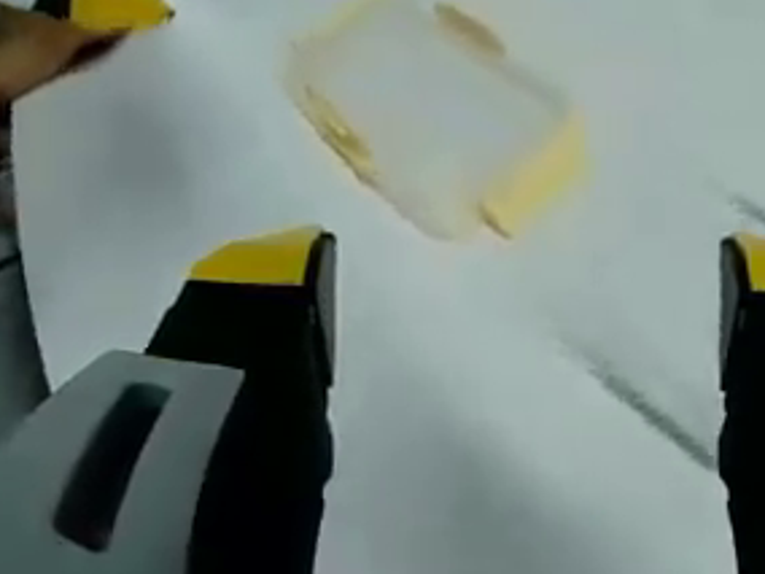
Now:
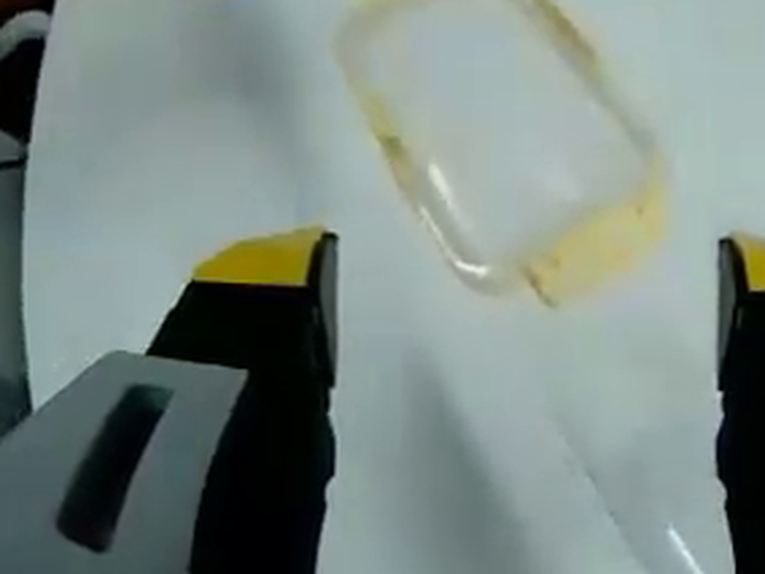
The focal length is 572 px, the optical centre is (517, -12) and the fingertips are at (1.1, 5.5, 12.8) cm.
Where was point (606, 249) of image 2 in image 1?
[544, 187]
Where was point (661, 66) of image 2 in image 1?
[556, 44]
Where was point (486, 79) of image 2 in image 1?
[412, 80]
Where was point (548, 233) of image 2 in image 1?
[492, 185]
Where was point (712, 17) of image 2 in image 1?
[592, 0]
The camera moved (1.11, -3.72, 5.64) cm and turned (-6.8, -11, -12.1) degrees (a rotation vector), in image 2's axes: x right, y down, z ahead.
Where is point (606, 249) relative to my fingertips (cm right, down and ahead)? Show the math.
Same point in image 1: (544, 187)
Lens distortion: too large to triangulate
Depth by eye ≈ 21.3 cm
Right of the camera ≈ 3.6 cm
Down from the camera ≈ 10.6 cm
From the fingertips = (right, down, depth) - fingertips = (3.6, 10.6, 21.3) - (1.1, 5.5, 12.8) = (2.5, 5.1, 8.5) cm
If I closed now, would that point be between the fingertips? no
